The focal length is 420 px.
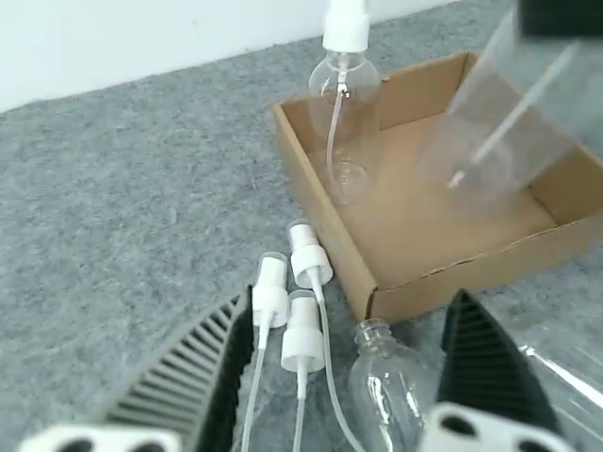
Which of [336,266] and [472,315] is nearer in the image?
[472,315]

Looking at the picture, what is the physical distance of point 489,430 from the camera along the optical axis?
0.239ft

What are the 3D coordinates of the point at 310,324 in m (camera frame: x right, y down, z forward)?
(0.005, 0.047, 0.211)

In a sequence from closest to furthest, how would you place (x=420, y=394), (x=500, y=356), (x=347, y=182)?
(x=500, y=356) < (x=420, y=394) < (x=347, y=182)

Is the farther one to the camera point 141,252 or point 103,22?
point 103,22

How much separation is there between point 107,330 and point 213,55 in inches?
11.21

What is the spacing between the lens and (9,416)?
216 mm

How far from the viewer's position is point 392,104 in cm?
30.7

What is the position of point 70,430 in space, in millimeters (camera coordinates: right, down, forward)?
(-39, 34, 72)

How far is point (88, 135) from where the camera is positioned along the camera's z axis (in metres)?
0.331

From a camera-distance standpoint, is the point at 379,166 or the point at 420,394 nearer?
the point at 420,394

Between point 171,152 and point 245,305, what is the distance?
22.1cm

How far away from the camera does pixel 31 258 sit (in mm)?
267

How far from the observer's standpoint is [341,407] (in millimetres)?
204

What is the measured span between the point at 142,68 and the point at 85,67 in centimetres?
4.9

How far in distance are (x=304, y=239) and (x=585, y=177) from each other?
0.155 metres

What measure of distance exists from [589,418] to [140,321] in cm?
22.7

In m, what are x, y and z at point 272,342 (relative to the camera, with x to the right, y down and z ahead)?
(-0.015, 0.059, 0.223)

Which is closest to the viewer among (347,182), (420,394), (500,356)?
(500,356)

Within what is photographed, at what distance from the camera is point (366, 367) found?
0.662 ft

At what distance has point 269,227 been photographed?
0.264 metres

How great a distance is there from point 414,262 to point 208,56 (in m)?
0.290

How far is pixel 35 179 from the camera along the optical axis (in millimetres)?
306
